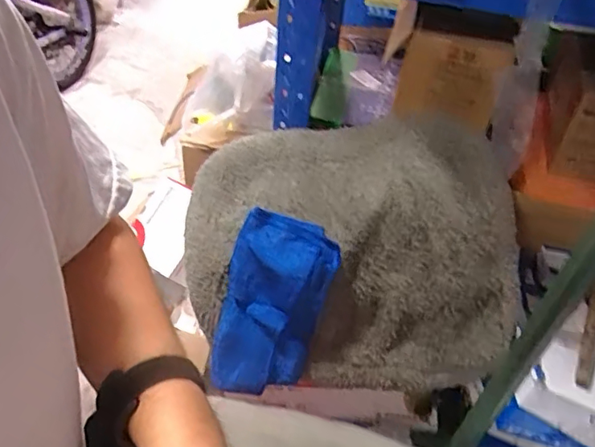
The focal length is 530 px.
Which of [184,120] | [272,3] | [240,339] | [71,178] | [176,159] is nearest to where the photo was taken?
[71,178]

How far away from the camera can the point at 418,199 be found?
0.845 m

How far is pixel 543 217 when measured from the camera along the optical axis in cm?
107.0

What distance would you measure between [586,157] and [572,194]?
0.084 m

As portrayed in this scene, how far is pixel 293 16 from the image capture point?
0.898m

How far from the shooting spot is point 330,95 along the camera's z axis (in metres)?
1.222

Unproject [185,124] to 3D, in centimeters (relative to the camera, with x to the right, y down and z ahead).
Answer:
(-24.0, -21.2, 114.3)

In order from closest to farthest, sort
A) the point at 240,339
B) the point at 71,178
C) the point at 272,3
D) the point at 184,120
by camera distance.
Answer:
the point at 71,178, the point at 240,339, the point at 184,120, the point at 272,3

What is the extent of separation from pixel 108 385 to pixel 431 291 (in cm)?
60.0

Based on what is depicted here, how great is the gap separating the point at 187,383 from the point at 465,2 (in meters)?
0.749

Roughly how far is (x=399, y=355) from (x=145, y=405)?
619mm

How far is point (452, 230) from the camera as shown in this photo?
33.32 inches

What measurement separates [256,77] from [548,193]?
0.678 metres

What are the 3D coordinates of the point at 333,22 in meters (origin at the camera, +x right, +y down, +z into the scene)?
(0.089, -0.501, 1.330)

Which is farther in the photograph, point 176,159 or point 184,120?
point 176,159

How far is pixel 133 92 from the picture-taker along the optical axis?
6.211ft

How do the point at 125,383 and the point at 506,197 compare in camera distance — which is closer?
the point at 125,383

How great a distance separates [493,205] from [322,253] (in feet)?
0.993

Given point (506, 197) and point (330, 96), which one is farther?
point (330, 96)

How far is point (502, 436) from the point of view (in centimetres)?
95.3

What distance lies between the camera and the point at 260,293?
32.74 inches

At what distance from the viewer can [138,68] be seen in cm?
193.4

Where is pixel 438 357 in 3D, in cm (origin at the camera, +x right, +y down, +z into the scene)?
(23.1, 21.9, 87.5)
